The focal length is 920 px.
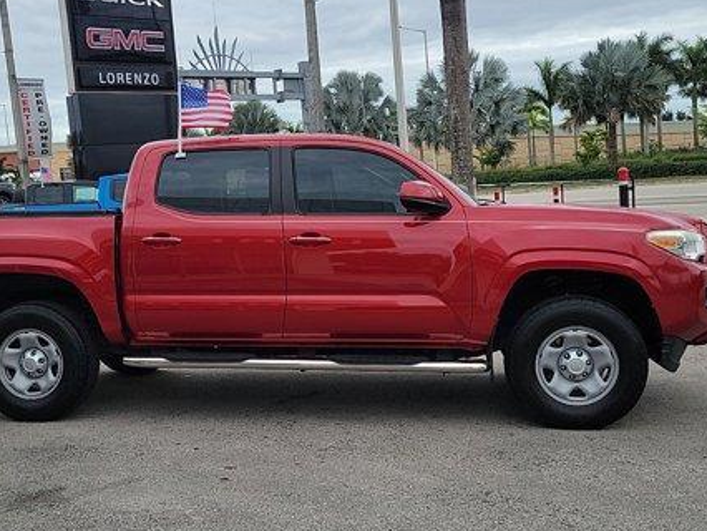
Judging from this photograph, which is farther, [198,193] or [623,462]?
[198,193]

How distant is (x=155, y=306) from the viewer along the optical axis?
599cm

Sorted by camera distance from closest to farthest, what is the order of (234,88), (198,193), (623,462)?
(623,462)
(198,193)
(234,88)

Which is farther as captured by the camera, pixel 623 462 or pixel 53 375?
pixel 53 375

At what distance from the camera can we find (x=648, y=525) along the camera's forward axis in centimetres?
420

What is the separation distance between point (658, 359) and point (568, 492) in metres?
1.68

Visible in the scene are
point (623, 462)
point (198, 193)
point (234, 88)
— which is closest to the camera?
point (623, 462)

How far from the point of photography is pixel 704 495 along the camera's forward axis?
4.57 meters

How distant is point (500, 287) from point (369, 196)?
3.34 feet

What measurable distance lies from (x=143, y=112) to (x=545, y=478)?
18556mm

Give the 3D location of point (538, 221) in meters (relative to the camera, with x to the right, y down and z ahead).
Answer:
(1.14, -0.27, 5.75)

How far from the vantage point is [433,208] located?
574 centimetres

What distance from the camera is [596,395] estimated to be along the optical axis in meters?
5.75

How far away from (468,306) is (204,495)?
2.03 metres

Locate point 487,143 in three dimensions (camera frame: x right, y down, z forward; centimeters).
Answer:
(869, -795, 6046)

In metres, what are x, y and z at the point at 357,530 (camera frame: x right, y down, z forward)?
(0.02, 1.21, 4.20)

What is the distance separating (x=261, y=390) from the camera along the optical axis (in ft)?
23.3

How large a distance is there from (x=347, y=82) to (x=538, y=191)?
1757 centimetres

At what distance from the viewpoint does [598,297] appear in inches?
236

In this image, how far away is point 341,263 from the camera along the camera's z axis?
5.80m

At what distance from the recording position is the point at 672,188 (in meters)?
38.3

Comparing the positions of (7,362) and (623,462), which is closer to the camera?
(623,462)

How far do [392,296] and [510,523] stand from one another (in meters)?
1.90
